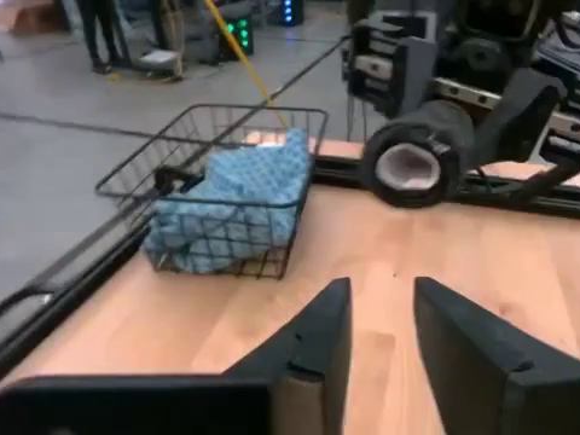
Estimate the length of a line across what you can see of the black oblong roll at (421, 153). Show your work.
True size ≈ 3.9 cm
Edges: (373, 135), (462, 169)
Size in the image = √((462 − 373)² + (169 − 135)²) = 95 px
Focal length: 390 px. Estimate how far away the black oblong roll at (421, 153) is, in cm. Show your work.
Depth = focal length × true size / size in the image = 390 × 3.9 / 95 = 16.0 cm
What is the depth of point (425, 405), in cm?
34.8
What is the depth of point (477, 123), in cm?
26.5
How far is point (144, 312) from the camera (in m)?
0.43
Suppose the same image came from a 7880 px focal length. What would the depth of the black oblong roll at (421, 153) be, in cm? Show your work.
Depth = focal length × true size / size in the image = 7880 × 3.9 / 95 = 323.5 cm
